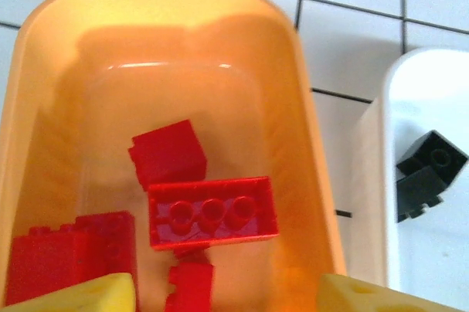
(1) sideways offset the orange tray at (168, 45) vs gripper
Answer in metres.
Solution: Left: 0.042 metres.
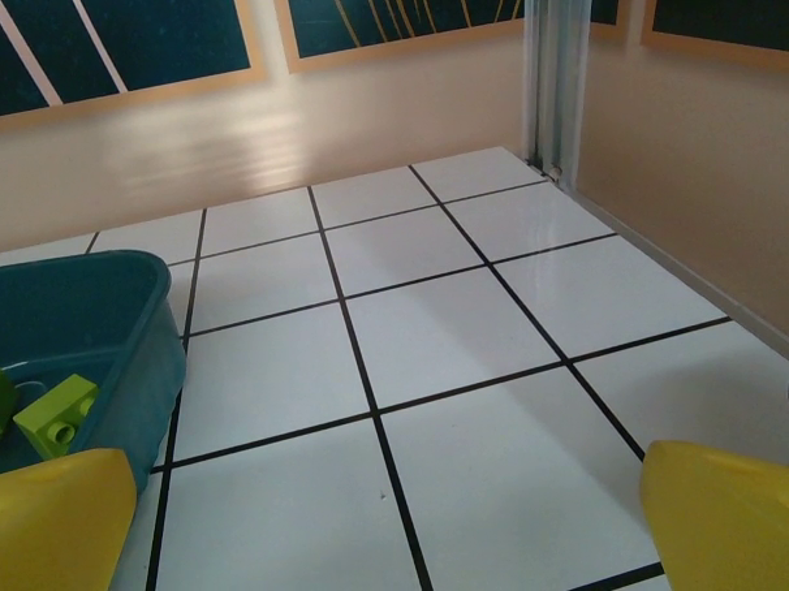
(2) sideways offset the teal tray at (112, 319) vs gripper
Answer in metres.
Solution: Left: 0.154 metres.
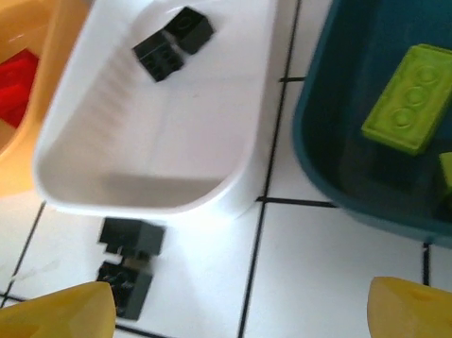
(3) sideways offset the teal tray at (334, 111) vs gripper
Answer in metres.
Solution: Right: 0.065 metres.
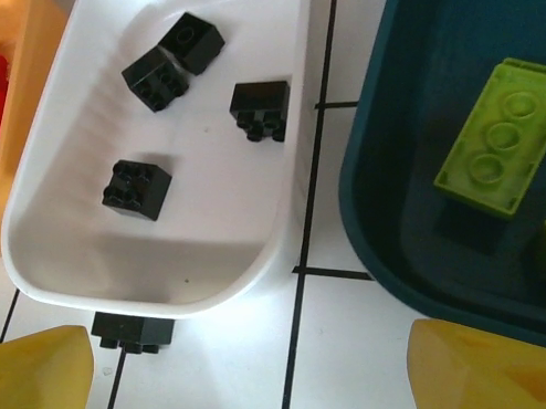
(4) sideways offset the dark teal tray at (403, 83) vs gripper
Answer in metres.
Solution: Right: 0.081 metres.
